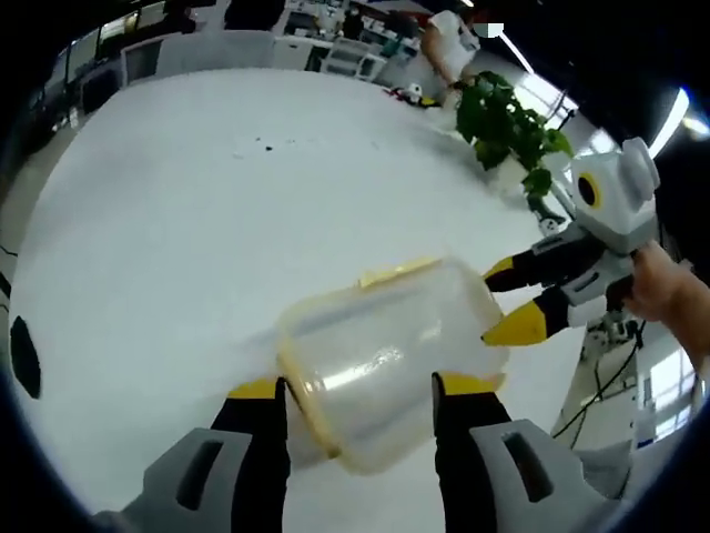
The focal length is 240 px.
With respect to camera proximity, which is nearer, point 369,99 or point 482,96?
point 482,96

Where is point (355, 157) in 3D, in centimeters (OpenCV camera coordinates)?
(-0.9, -18.4, 36.4)

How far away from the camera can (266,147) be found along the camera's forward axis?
300 millimetres

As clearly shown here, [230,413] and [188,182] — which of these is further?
[188,182]

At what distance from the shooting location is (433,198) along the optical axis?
0.384 m

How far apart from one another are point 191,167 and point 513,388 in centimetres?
51.9

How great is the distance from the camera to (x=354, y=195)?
0.306 m

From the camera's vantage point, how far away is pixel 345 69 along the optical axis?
2.004 m

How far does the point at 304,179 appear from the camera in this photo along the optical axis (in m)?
0.289

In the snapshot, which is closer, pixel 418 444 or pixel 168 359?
pixel 168 359

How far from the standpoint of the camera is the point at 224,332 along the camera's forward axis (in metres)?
0.163

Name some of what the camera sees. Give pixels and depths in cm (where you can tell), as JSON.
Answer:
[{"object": "container", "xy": [384, 366]}, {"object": "white table", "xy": [166, 212], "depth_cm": 19.0}]

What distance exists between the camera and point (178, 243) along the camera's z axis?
18.1 centimetres

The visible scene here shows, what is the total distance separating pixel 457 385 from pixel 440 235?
276 mm

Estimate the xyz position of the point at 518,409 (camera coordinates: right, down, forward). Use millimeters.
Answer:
(212, 190, 221)

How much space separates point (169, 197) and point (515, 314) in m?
0.358

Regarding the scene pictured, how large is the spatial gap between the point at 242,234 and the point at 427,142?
535 mm

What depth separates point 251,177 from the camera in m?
0.259
